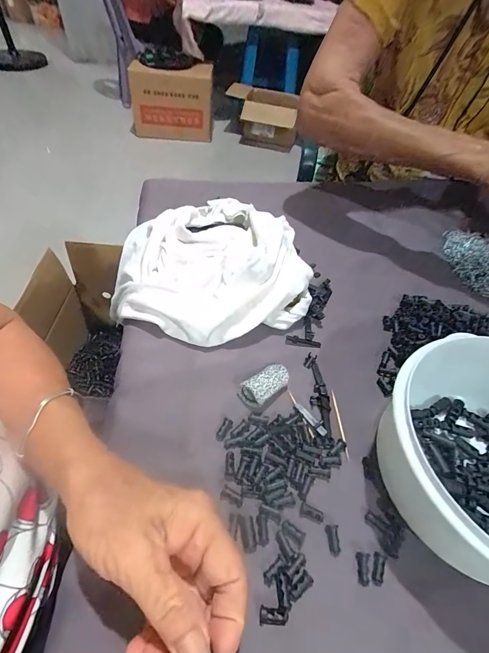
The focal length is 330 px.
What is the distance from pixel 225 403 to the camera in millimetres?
289

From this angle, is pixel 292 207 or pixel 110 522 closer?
pixel 110 522

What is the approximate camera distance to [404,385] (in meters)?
0.226

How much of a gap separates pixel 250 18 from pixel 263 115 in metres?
0.408

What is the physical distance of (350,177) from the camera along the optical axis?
597 mm

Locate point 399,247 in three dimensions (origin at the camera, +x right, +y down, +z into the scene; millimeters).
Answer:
(212, -108, 453)

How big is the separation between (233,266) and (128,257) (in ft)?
0.510

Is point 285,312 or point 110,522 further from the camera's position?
point 285,312

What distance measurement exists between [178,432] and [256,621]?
13.1 cm

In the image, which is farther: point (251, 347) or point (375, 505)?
point (251, 347)

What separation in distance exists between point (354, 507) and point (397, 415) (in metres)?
0.083

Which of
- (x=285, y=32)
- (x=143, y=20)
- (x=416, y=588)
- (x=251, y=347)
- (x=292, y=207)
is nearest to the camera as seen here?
(x=416, y=588)

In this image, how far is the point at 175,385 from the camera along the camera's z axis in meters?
0.298

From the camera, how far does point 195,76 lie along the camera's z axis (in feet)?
5.082

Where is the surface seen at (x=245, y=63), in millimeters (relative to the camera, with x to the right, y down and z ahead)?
(4, -1442, 1817)

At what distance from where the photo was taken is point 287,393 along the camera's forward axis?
0.980 feet

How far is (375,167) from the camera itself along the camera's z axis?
552mm

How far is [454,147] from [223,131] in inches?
77.69

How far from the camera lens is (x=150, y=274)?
13.94 inches

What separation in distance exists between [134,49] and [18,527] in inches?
86.83

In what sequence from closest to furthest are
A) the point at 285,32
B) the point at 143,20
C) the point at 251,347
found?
the point at 251,347 < the point at 285,32 < the point at 143,20

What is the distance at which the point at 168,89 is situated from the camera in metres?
1.596

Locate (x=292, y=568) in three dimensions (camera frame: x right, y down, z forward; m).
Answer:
(0.031, 0.156, 0.214)
